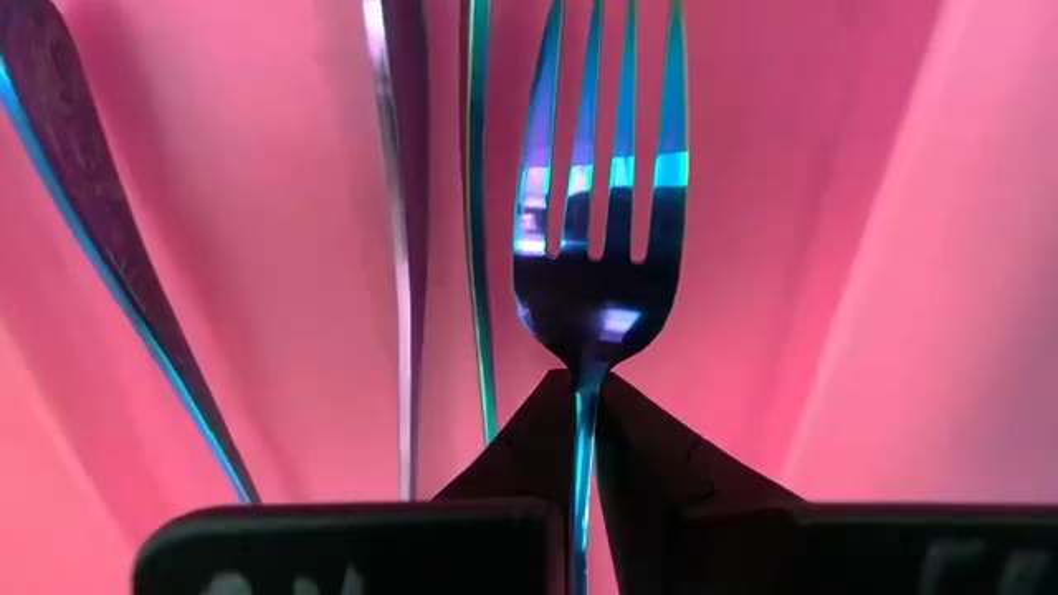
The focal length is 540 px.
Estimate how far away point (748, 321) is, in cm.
11.2
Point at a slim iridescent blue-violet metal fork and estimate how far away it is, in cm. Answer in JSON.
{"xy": [45, 98], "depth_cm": 7.7}
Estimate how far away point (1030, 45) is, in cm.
8.9
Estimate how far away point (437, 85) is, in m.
0.086
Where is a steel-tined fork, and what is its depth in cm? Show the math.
Location: (592, 303)
Opposite edges: (515, 288), (673, 299)
Apparent size = √((673 − 515)² + (299 − 288)²) = 158 px
Real size ≈ 2.7 cm
Depth = focal length × real size / apparent size = 540 × 2.7 / 158 = 9.2 cm
